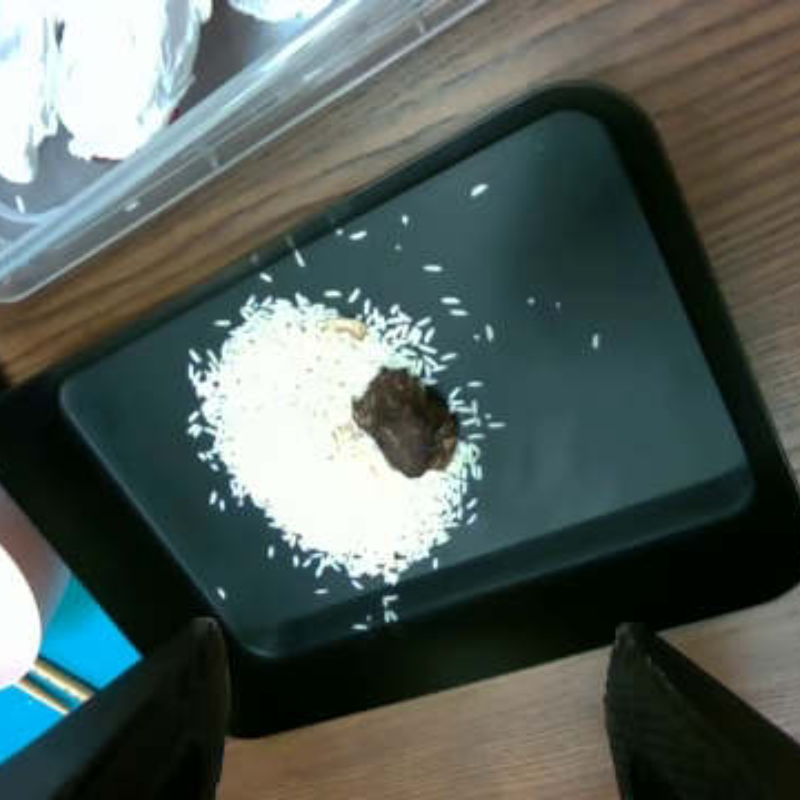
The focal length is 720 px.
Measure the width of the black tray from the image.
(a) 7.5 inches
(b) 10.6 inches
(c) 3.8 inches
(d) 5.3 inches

(a)

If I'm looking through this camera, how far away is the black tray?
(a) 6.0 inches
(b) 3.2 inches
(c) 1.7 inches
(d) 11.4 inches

(d)

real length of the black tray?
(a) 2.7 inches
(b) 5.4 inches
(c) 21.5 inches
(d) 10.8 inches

(d)

